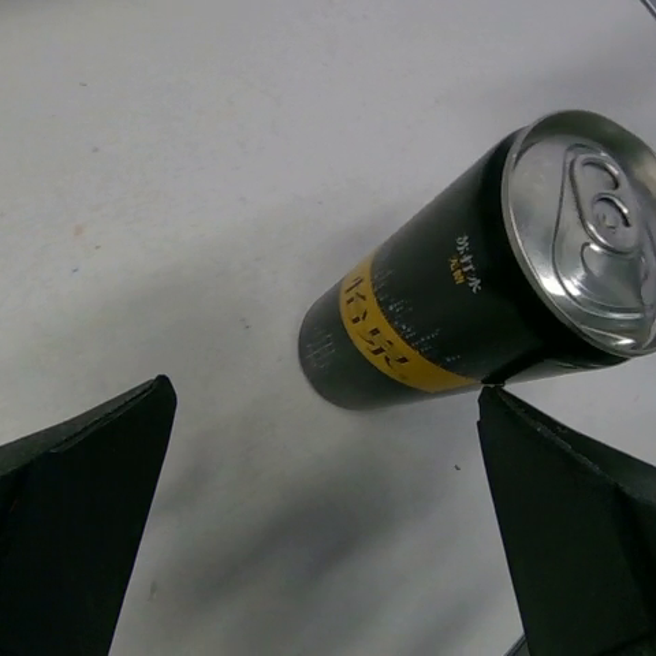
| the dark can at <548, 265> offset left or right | 5 cm right. |
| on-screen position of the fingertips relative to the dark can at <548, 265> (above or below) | Below. |
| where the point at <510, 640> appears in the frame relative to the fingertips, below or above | Below. |
